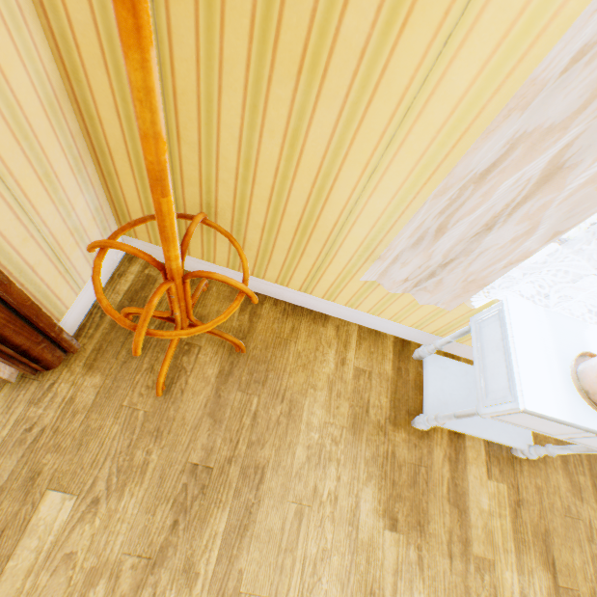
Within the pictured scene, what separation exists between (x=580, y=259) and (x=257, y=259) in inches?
63.0

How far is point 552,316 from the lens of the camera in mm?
1474

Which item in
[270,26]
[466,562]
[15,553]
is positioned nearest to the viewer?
[270,26]

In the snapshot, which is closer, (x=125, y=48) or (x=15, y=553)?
(x=125, y=48)

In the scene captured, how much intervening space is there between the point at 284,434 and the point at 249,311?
2.58 ft

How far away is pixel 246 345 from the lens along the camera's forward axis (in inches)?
75.9

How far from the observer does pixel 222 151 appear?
4.08 feet

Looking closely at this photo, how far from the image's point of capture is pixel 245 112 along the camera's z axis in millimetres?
1088

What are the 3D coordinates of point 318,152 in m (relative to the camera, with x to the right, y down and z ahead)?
(0.08, -0.55, 1.16)

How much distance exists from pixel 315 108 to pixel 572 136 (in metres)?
0.74

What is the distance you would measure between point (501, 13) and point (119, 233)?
1391 mm

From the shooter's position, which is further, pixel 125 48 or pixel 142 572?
pixel 142 572

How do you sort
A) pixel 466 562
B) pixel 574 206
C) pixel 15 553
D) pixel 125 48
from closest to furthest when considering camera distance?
1. pixel 125 48
2. pixel 574 206
3. pixel 15 553
4. pixel 466 562

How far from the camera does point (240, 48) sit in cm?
93

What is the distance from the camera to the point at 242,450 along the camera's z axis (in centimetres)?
166

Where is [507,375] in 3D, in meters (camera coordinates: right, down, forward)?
(0.90, 0.33, 1.33)

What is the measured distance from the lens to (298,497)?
1.62m

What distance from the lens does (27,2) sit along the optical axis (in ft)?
3.03

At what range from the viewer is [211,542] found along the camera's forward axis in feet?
4.75

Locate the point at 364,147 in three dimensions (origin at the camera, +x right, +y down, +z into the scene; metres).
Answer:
(0.24, -0.54, 1.11)

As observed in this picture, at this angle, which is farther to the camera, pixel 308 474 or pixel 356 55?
pixel 308 474

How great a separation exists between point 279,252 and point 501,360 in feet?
3.94

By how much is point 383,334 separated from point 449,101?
5.10 feet
